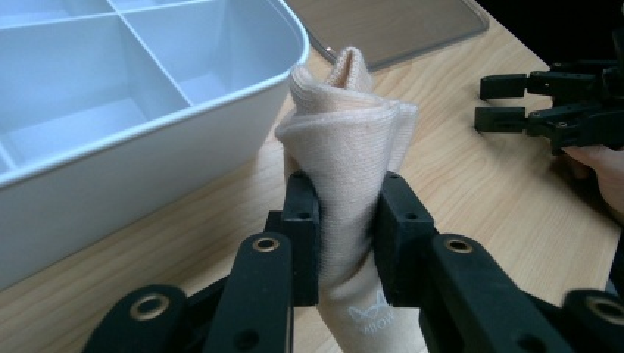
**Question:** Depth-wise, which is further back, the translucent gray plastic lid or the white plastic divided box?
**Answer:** The more distant is the translucent gray plastic lid.

